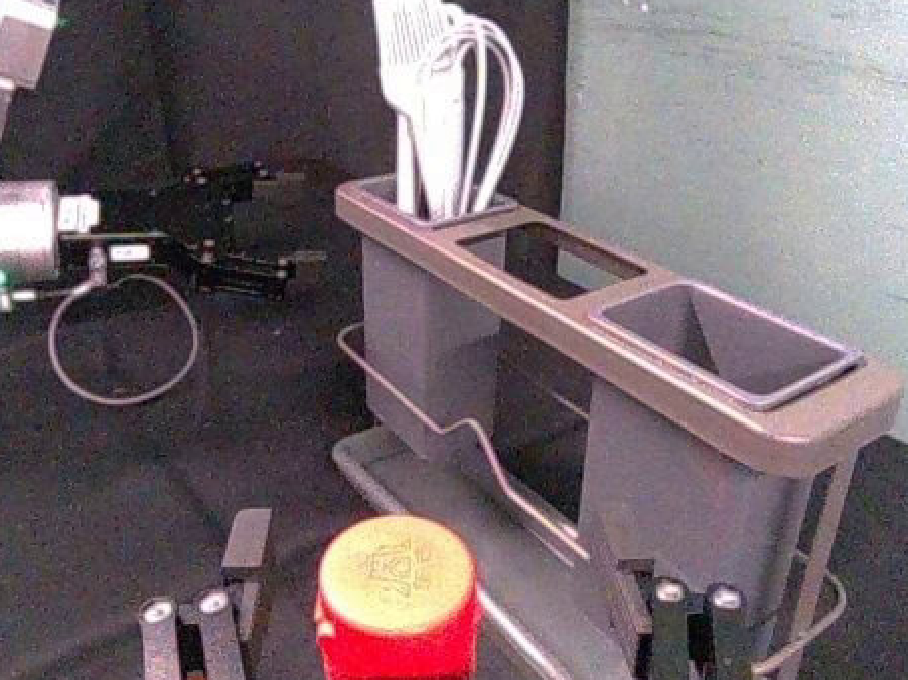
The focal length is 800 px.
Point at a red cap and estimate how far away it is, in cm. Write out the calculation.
Pixel: (395, 602)
Endpoints: (317, 610), (480, 610)
Apparent size = 480 − 317 = 163 px
True size ≈ 2.9 cm
Distance = focal length × true size / apparent size = 800 × 2.9 / 163 = 14.2 cm
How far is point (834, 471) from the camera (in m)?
0.21
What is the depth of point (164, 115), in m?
0.86
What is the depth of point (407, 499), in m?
0.40
